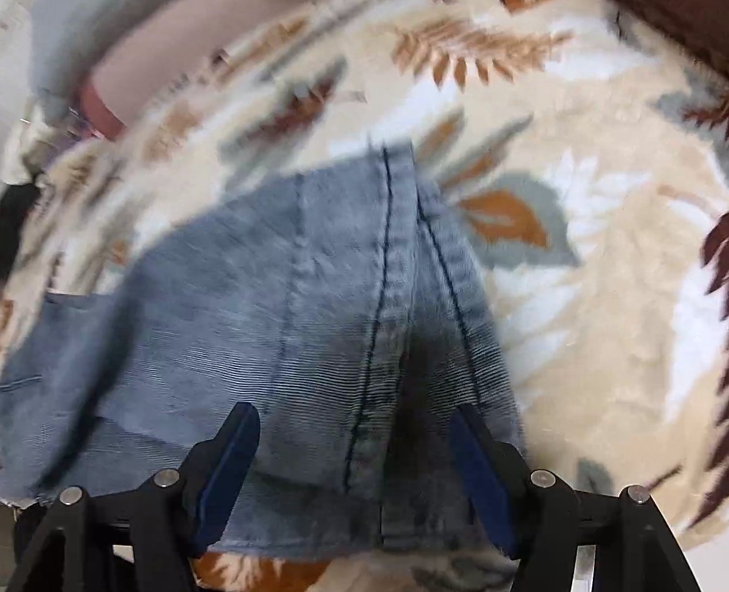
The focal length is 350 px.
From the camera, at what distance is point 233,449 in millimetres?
85

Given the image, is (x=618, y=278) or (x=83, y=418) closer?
(x=618, y=278)

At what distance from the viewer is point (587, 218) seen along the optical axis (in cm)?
14.8

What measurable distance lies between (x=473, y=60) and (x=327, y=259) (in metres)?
0.218

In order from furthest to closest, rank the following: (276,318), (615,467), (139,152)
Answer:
(139,152) > (276,318) > (615,467)

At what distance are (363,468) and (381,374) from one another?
4.0 centimetres

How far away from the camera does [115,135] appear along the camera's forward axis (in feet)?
1.919

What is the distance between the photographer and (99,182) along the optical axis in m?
0.470

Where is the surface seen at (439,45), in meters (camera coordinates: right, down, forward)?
(0.070, -0.229, 0.257)

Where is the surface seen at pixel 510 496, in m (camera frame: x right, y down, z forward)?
(0.034, 0.046, 0.067)

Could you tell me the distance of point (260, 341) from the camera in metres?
0.169

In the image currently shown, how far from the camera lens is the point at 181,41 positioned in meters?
0.463

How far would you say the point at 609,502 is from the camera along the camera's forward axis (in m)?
0.062

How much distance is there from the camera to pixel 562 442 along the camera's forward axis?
0.120 metres

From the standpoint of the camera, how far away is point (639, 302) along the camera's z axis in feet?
0.404

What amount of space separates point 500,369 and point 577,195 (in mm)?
103

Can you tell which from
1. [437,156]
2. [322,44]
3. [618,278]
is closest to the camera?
[618,278]

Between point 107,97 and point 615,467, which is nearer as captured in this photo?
point 615,467

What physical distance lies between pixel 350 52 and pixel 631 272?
1.046 ft

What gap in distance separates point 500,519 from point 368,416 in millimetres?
78

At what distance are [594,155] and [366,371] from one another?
176 mm

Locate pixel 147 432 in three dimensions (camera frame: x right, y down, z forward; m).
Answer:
(-0.139, 0.087, 0.184)

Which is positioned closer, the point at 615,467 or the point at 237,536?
the point at 615,467
